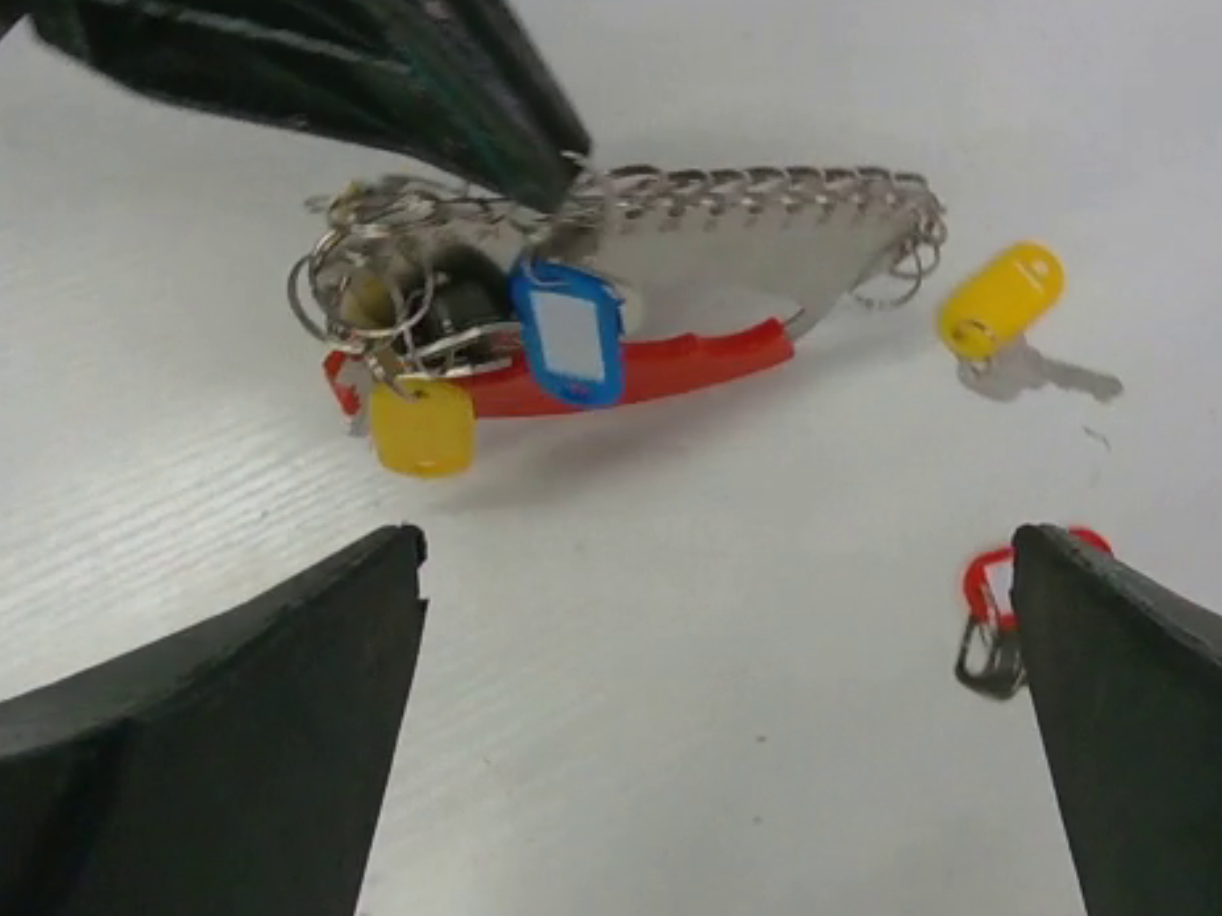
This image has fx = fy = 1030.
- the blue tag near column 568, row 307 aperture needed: 2.0 centimeters.
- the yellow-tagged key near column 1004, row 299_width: 2.3 centimeters.
